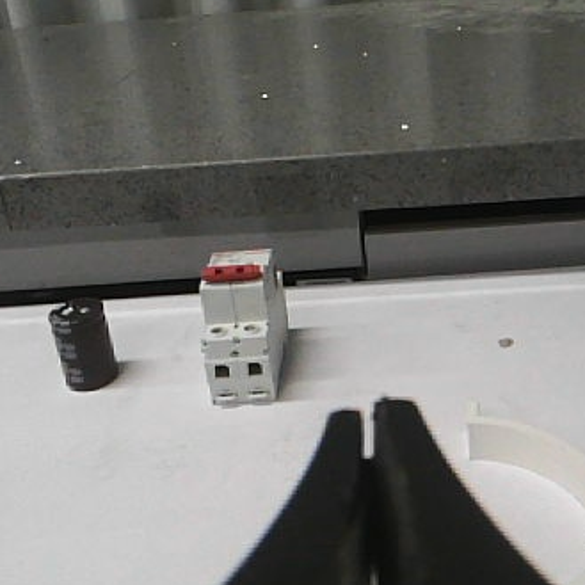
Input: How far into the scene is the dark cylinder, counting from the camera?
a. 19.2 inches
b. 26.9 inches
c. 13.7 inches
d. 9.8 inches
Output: a. 19.2 inches
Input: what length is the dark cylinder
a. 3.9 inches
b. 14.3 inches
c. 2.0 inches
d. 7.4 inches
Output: c. 2.0 inches
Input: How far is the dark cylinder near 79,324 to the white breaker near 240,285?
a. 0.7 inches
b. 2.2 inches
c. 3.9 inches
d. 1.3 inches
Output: c. 3.9 inches
